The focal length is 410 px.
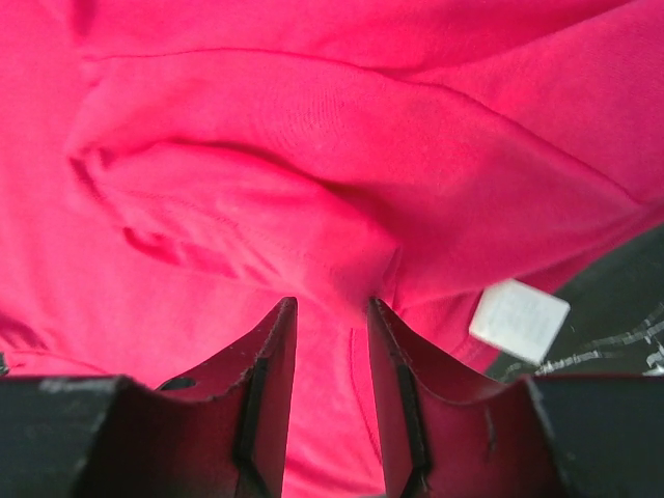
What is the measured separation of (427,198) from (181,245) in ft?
0.378

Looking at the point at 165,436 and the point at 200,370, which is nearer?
the point at 165,436

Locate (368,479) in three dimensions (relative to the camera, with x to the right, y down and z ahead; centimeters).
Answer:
(1.8, 12.1, 21.6)

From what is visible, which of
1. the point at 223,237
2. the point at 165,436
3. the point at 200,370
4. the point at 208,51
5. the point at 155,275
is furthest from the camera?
the point at 155,275

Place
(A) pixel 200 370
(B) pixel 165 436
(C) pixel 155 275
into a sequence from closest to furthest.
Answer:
(B) pixel 165 436 → (A) pixel 200 370 → (C) pixel 155 275

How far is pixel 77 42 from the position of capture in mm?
156

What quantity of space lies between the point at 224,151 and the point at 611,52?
134 mm

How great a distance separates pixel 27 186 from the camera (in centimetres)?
20.1

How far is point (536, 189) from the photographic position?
0.457 ft

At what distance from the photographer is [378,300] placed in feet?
0.467

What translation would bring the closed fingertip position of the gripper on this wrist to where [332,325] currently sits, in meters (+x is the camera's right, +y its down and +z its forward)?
(0.000, 0.015, 0.044)

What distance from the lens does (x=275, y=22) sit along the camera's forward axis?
13.6cm

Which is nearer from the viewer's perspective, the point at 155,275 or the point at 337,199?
the point at 337,199

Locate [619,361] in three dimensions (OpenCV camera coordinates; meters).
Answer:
(0.121, 0.046, 0.171)

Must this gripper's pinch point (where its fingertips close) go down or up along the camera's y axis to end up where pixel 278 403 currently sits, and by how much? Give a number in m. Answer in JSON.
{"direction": "down", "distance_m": 0.017}

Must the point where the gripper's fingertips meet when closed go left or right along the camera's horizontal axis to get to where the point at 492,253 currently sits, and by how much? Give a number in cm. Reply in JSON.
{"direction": "right", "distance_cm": 6.0}

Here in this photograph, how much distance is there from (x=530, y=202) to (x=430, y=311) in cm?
6.1

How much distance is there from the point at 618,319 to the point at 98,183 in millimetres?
226

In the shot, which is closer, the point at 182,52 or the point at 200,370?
the point at 200,370

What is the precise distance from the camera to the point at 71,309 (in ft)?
0.761

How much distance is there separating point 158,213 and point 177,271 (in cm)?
4.0

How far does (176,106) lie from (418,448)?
0.147 metres

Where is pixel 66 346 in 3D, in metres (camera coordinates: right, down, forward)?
(-0.164, 0.056, 0.245)

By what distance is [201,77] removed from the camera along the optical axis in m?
0.147

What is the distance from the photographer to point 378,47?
135 mm

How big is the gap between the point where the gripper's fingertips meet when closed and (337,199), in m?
0.041

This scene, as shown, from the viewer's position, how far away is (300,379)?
212 mm
